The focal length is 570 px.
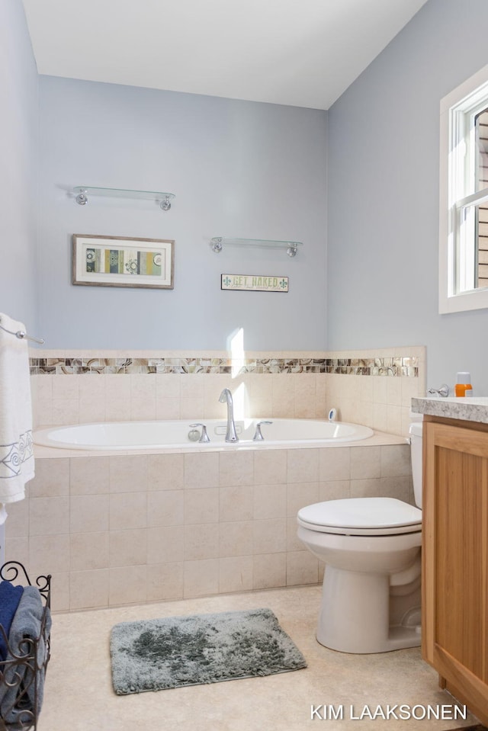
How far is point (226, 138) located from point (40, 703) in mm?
3185

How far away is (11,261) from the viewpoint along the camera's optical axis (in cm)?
246

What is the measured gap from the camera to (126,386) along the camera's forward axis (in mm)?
3406

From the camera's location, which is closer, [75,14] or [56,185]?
[75,14]

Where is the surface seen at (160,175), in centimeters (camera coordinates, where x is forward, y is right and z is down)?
(350, -51, -117)

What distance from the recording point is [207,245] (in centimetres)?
358

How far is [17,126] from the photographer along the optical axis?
8.56 ft

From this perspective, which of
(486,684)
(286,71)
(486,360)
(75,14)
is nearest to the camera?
(486,684)

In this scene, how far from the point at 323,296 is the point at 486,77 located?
5.87 ft

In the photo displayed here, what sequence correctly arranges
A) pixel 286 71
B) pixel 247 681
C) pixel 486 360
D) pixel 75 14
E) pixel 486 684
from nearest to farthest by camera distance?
pixel 486 684
pixel 247 681
pixel 486 360
pixel 75 14
pixel 286 71

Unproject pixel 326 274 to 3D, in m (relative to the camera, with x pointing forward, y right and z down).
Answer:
(3.82, 0.55, -0.61)

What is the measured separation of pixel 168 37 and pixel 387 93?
1.18 meters

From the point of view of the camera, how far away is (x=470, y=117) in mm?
2438

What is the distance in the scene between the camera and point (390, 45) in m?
2.96

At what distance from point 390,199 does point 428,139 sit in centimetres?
40

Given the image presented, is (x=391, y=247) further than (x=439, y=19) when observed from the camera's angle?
Yes

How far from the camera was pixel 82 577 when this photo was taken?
2311 mm

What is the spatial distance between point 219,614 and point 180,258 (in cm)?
211

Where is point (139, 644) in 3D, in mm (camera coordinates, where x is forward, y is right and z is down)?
(2010, -367, 984)

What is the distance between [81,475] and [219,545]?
66 cm

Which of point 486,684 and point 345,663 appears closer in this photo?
point 486,684

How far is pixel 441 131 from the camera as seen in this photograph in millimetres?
2520

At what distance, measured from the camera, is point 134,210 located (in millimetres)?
3465
